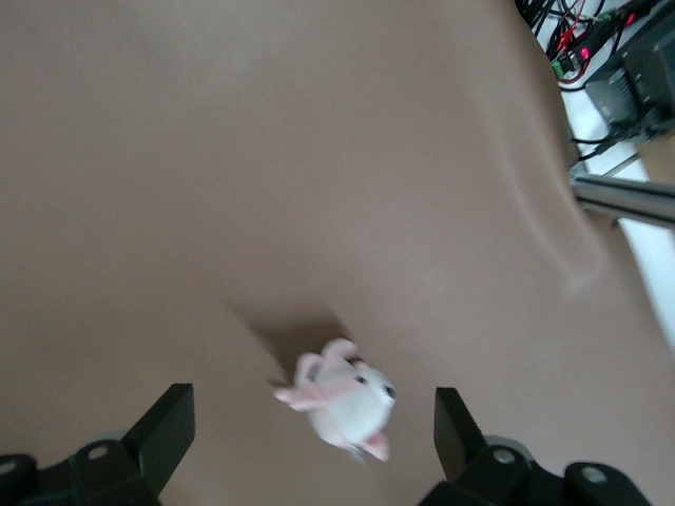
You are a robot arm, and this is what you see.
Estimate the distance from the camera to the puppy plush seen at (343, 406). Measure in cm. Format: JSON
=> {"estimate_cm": 52.8}
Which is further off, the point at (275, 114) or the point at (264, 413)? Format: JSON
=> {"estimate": "point at (264, 413)"}
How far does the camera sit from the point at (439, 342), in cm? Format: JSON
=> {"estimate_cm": 68.1}
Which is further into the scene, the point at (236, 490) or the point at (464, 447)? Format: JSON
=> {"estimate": "point at (236, 490)"}
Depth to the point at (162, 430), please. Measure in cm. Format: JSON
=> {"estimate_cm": 12.6}
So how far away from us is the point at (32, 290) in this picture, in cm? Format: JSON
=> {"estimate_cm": 55.7}
